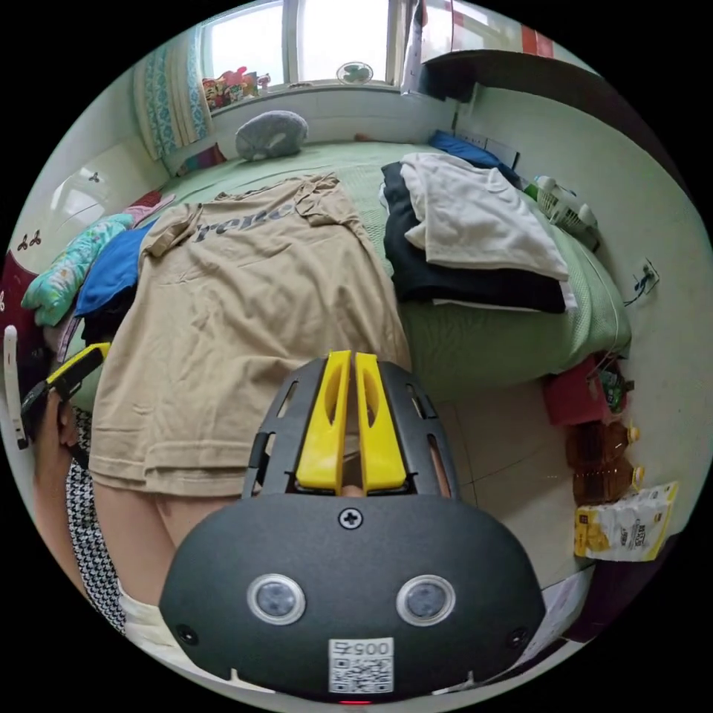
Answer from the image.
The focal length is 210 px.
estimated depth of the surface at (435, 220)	23.0 cm
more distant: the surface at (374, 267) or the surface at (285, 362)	the surface at (374, 267)
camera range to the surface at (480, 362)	29.2 cm
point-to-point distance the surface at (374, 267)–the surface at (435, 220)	10.9 cm
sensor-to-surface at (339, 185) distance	47.2 cm
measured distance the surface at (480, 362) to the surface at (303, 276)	30.5 cm
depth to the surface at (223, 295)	28.3 cm
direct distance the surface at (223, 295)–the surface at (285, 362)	17.1 cm
